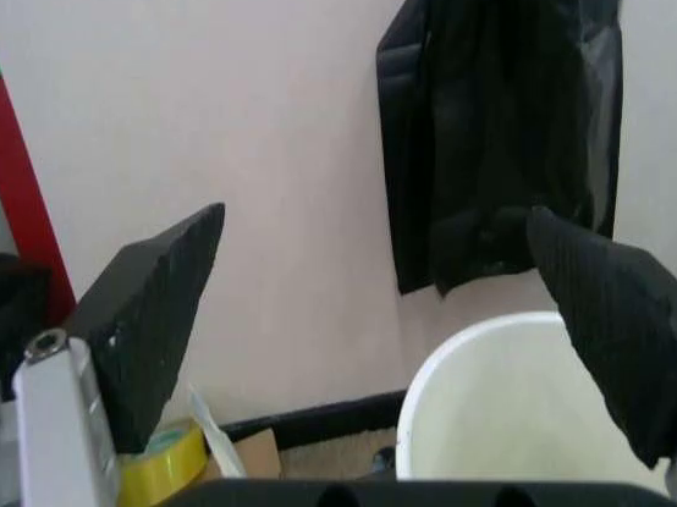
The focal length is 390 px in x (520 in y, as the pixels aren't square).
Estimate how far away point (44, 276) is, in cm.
67.1
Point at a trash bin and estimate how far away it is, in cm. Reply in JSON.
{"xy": [505, 404], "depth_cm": 38.0}
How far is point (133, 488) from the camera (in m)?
0.50
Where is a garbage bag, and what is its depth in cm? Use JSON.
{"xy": [499, 58], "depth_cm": 44.1}
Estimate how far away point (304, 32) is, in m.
0.48
